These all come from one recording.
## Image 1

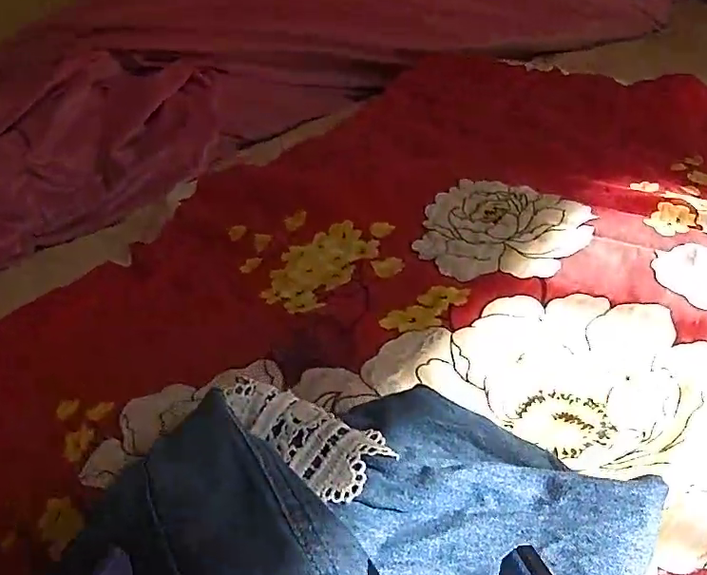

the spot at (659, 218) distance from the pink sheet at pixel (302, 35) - 20.4 inches.
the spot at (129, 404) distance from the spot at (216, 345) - 2.4 inches.
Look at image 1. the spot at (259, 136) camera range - 28.0 inches.
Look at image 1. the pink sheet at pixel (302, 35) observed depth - 27.2 inches.
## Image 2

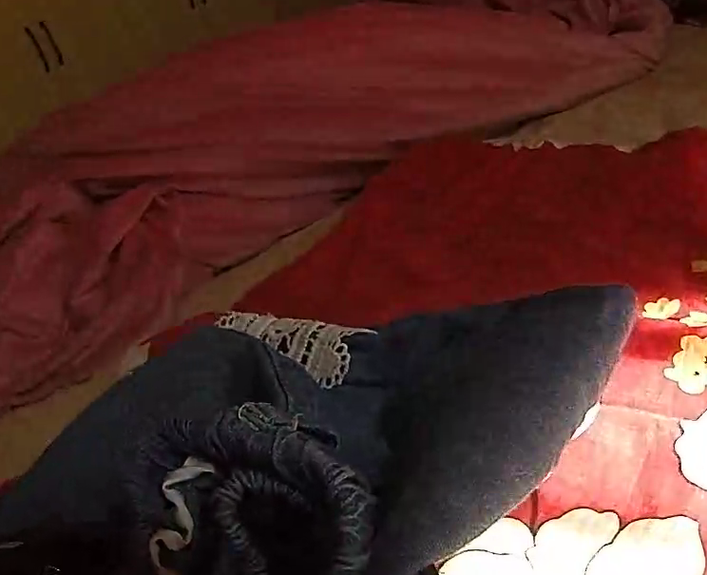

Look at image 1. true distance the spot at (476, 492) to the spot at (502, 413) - 2.6 inches.
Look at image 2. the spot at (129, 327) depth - 21.6 inches.
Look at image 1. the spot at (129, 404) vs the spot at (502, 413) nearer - The spot at (502, 413).
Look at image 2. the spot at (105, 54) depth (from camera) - 85.6 inches.
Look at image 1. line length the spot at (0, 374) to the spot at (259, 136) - 17.9 inches.
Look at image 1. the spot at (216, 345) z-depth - 12.9 inches.
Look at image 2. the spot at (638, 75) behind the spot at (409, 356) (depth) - 27.2 inches.
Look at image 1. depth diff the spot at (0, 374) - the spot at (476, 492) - 7.1 inches.
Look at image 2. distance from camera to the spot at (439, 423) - 5.1 inches.
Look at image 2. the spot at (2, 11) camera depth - 72.5 inches.
